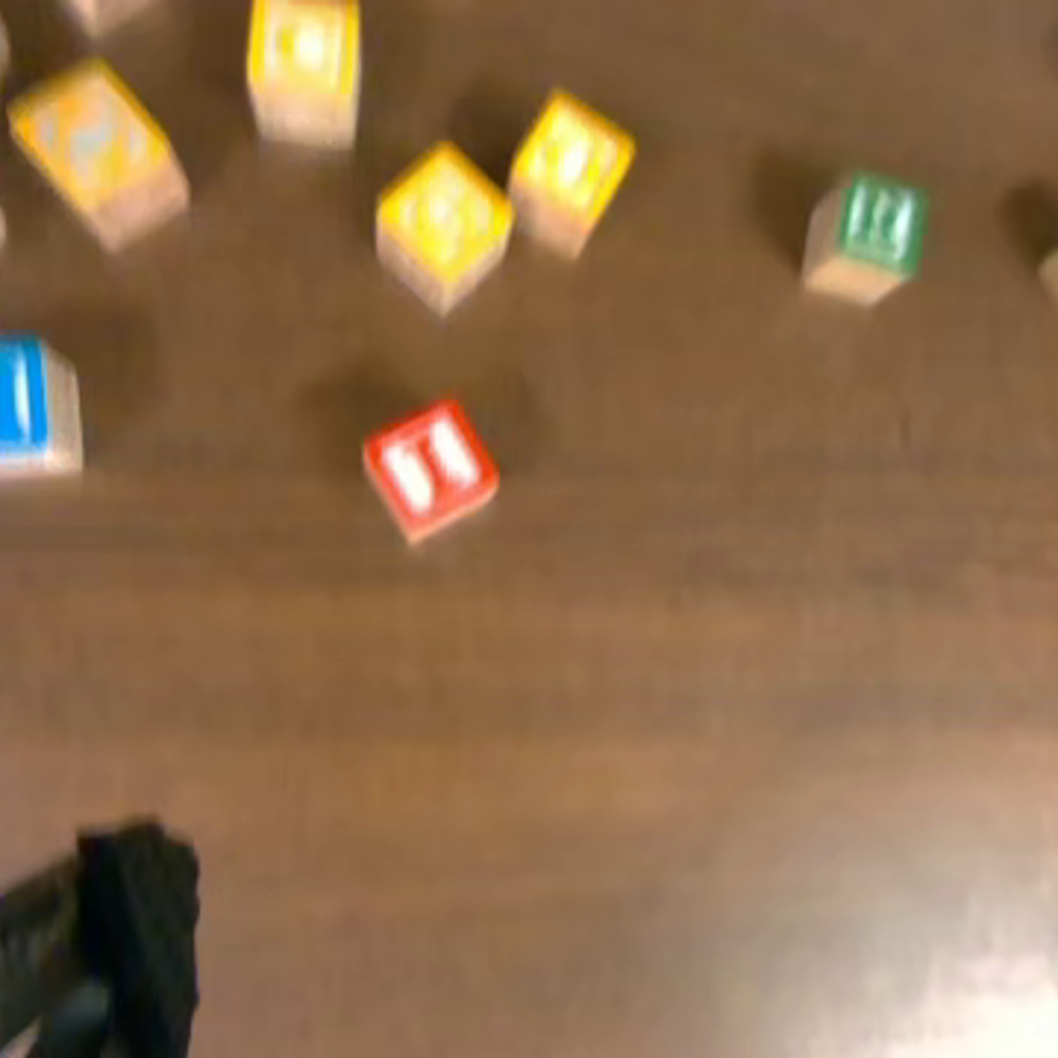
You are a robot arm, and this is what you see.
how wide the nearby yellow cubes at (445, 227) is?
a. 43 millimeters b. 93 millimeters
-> a. 43 millimeters
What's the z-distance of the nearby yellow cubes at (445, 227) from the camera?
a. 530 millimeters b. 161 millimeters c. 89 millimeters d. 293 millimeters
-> d. 293 millimeters
